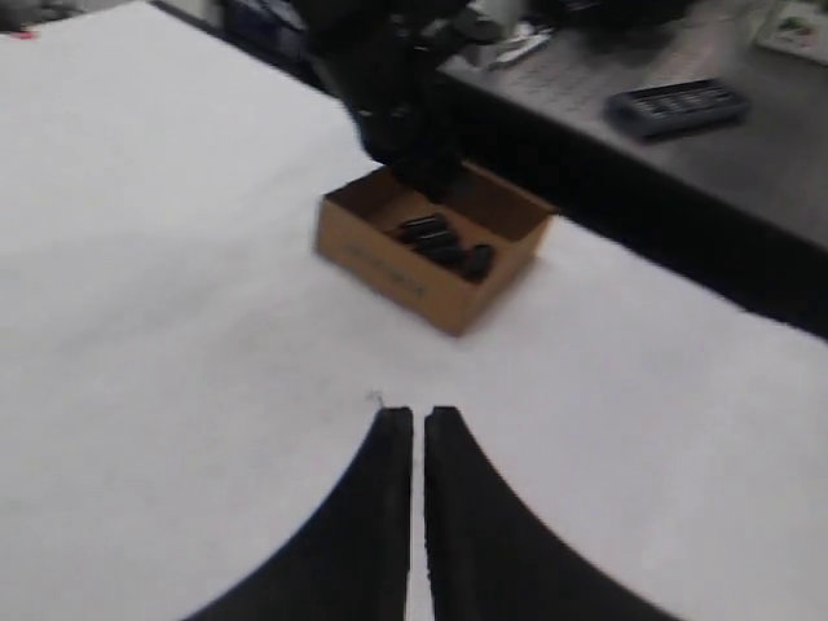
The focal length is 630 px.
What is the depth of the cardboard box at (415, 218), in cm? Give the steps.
Physical span: about 16.2 cm
Edge pixels: (353, 182), (513, 277)
Span in pixels = sqrt((513 - 353)^2 + (277 - 182)^2) = 186 px
Distance from the camera = focal length * physical span / span in pixels = 630 * 16.2 / 186 = 54.9 cm
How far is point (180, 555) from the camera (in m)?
0.342
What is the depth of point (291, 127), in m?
0.683
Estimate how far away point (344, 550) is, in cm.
7.2
